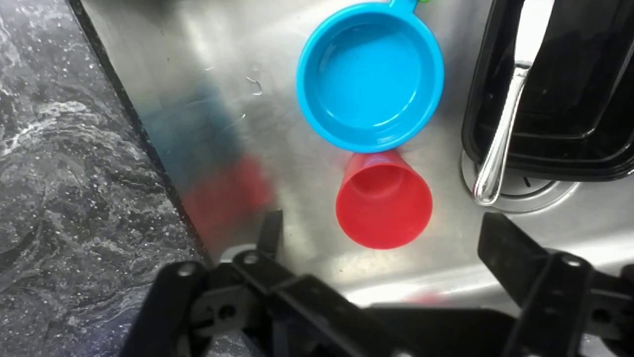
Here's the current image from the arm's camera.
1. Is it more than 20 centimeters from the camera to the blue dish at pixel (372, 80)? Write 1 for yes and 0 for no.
1
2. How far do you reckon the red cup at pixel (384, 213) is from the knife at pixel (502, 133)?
Somewhere around 12.2 centimeters.
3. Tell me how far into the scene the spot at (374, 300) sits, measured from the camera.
I'd say 41.6 centimeters.
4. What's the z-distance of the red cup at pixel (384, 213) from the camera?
33.8 centimeters from the camera.
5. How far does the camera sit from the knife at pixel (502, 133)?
It's roughly 30.6 centimeters from the lens.
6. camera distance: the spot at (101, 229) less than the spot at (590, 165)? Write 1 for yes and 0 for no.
1
